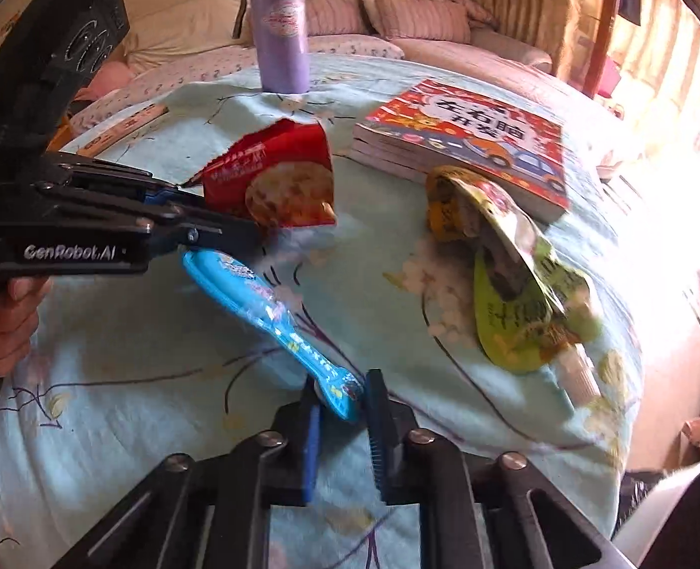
What depth does the camera see the surface at column 232, row 107 at?
A: 54 cm
B: 29 cm
B
What's the z-distance of the surface at column 334, row 289 from the camera?
A: 15 cm
B: 9 cm
C: 27 cm
D: 48 cm
A
How far away does the surface at column 548, row 102 sit from the point where this was shot?
A: 46 cm
B: 82 cm
B
Distance to the surface at column 163, row 167 exceeds distance to the surface at column 356, row 558 by how much?
A: 16 cm
B: 10 cm
A
Estimate how far from the lens the surface at column 531, row 73 is.
A: 115 cm
B: 163 cm
C: 57 cm
D: 81 cm
A
how far away is the surface at column 301, row 128 from the camera in this shot
A: 3 cm
B: 7 cm
C: 12 cm
D: 2 cm
C
Estimate the true distance between the surface at column 548, row 102 and the surface at column 356, row 558.
A: 131 cm
B: 191 cm
C: 278 cm
A
